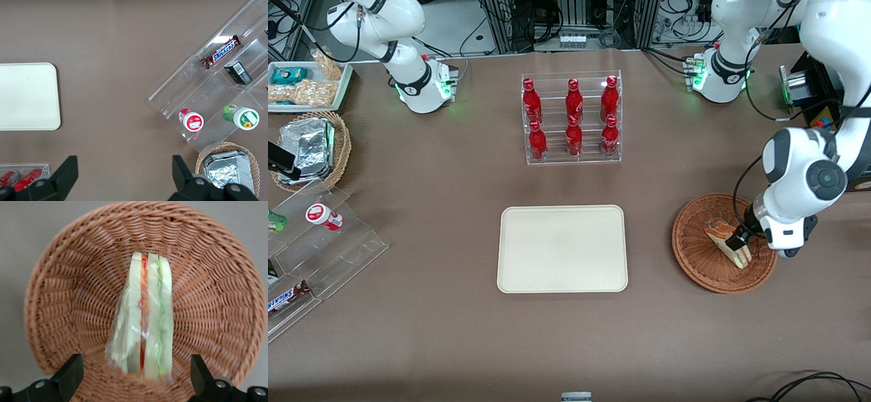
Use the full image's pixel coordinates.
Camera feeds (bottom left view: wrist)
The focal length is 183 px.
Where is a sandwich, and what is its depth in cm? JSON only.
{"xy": [144, 323], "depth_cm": 16.5}
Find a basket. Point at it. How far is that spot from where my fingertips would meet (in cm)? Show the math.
Where the fingertips would meet: pixel (138, 357), depth ≈ 16.3 cm
Basket: pixel (70, 277), depth ≈ 24.3 cm
Ahead = object depth - fingertip depth = 24.3 - 16.3 = 8.0 cm
Right of the fingertips ≈ -9.6 cm
Down from the fingertips ≈ -8.0 cm
Distance = √(ahead² + right² + down²) = √(8.0² + (-9.6)² + (-8.0)²) = 14.8 cm
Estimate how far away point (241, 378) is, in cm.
23.6
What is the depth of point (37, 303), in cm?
22.0
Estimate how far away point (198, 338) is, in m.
0.27
